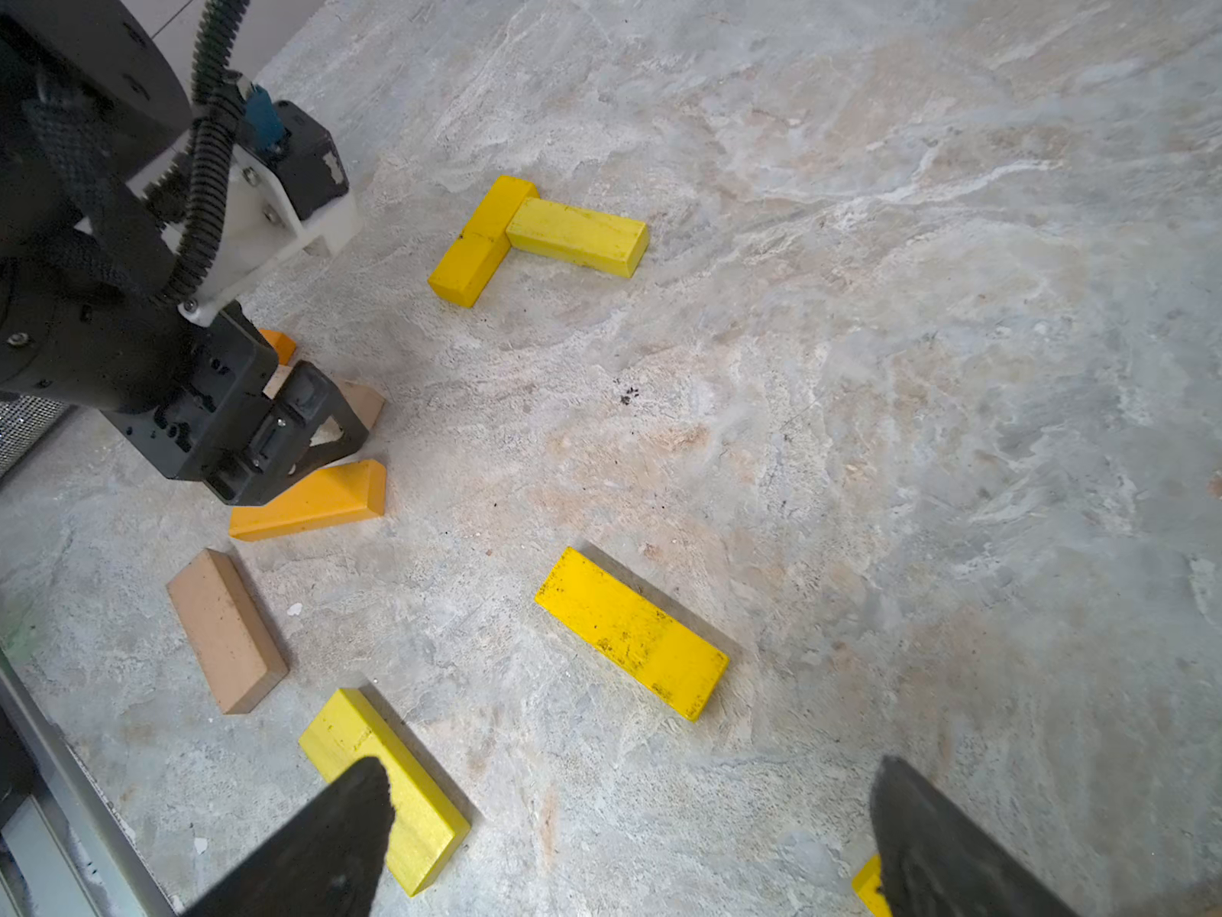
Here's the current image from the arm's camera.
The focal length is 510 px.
Query: How big is the yellow block at (631, 632) along its longest side?
Result: 90 millimeters.
Query: I want to know how far the yellow block at (631, 632) is from the camera.
Result: 235 millimeters.
